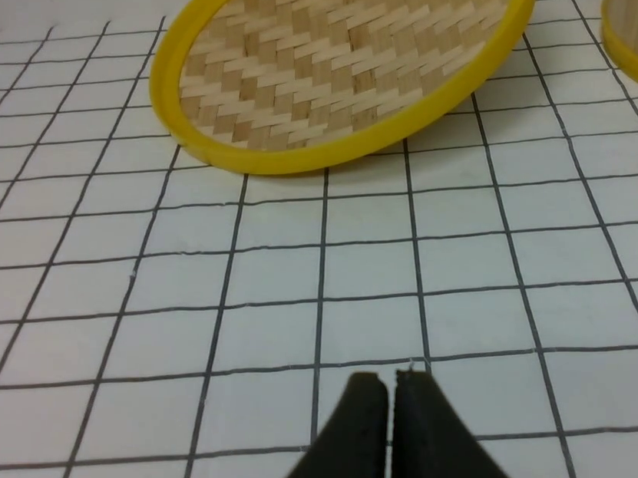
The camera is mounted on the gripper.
Operator: Is the camera closer to the point at column 368, row 469 than to the point at column 324, row 295? Reply YES or NO.
Robot: YES
Operator: Is the camera closer to the point at column 184, row 130 than to the point at column 613, row 176? Reply YES or NO.
Robot: NO
Operator: Is the camera closer to the point at column 54, row 189 than to the point at column 272, row 318? Reply YES or NO.
Robot: NO
Operator: What's the depth of the point at column 346, row 288 in this frame?
Robot: 33 cm
Operator: Compute the norm of the vector from the point at column 54, row 189 to the point at column 346, row 288.
Robot: 20 cm
Operator: how far is it the point at column 184, row 130 to the point at column 368, row 469
Robot: 37 cm
Operator: I want to know how far the point at column 613, row 176 is from the point at column 324, row 295.
Robot: 18 cm
